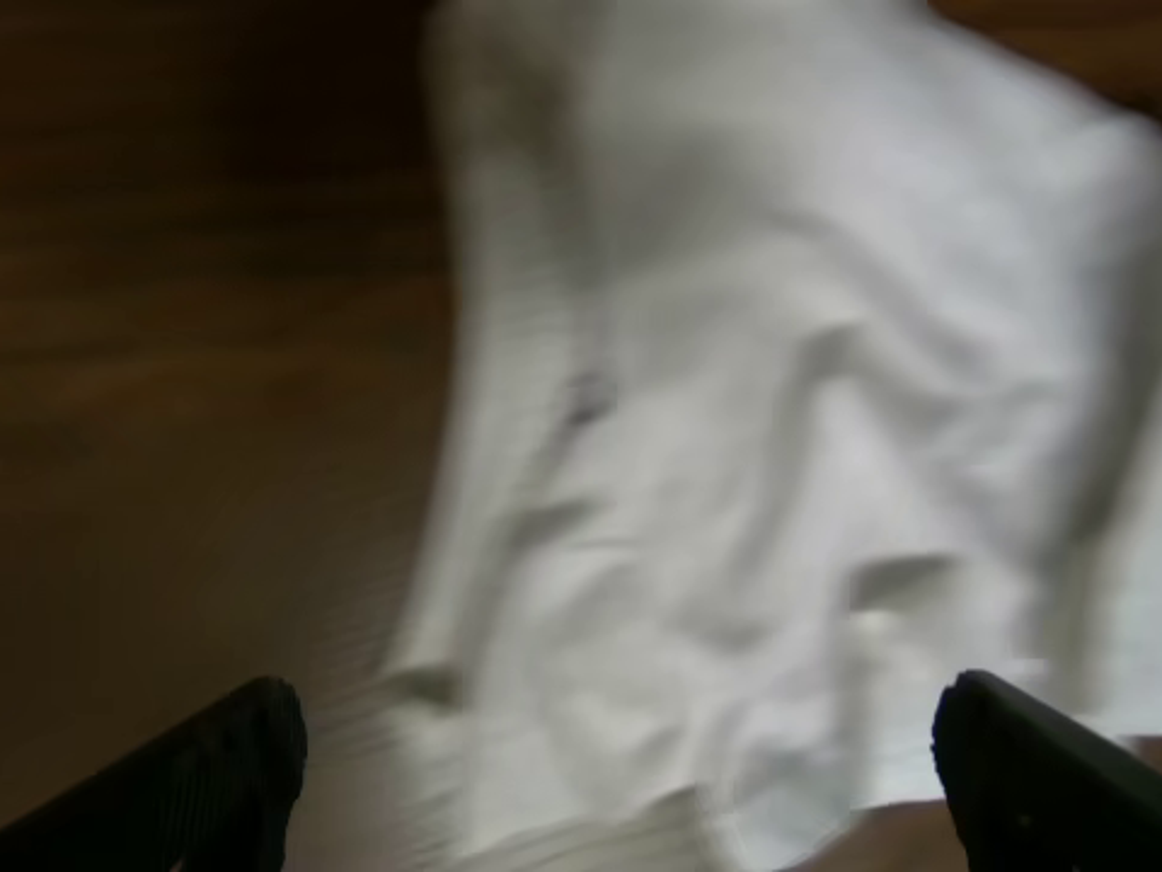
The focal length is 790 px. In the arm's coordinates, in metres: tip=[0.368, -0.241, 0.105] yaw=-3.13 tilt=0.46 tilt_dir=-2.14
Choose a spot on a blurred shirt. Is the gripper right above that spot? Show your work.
Blurred shirt: pixel (814, 415)
Going straight down, the gripper lands at: (504, 536)
Error right in the image: about 0.086 m
Error up in the image: about 0.031 m
Image right, in the arm's axes = (cos(yaw), sin(yaw)) = (cos(-3.13), sin(-3.13)) = (-1.000, -0.012)
Image up, in the arm's axes = (-sin(yaw), cos(yaw)) = (0.012, -1.000)
Move = error right * image right + error up * image up = 0.086 * (-1.000, -0.012) + 0.031 * (0.012, -1.000) = (-0.086, -0.032) m
Goal = tip + move = (0.368, -0.241) + (-0.086, -0.032) = (0.282, -0.273) m
Length of the move = sqrt((-0.086)^2 + (-0.032)^2) = 0.092 m
Lined up (within 0.02 m)? 0.092 >= 0.02, so no
